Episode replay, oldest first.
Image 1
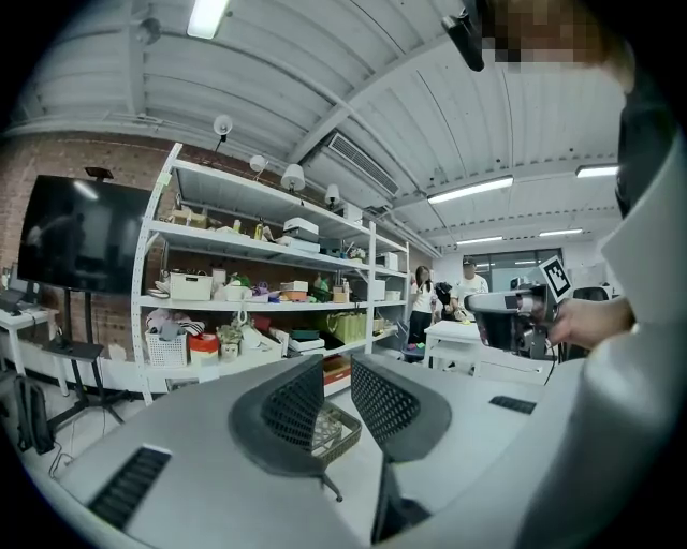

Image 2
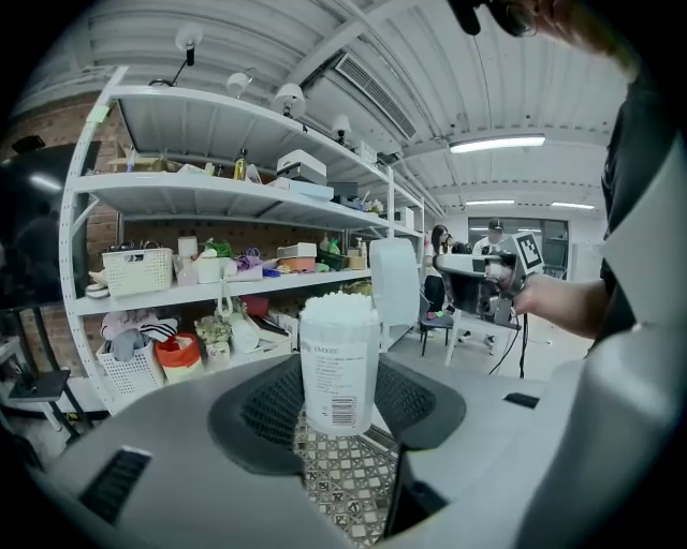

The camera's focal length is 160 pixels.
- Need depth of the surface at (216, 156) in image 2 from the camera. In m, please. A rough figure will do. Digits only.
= 0.8
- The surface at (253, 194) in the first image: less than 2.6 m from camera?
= Yes
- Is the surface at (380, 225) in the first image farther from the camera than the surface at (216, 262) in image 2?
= Yes
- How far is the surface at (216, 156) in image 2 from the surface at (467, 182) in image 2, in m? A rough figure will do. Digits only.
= 4.4
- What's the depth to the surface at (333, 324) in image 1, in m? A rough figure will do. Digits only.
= 1.6
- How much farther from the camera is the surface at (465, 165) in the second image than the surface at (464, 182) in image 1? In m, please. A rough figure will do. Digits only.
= 0.4
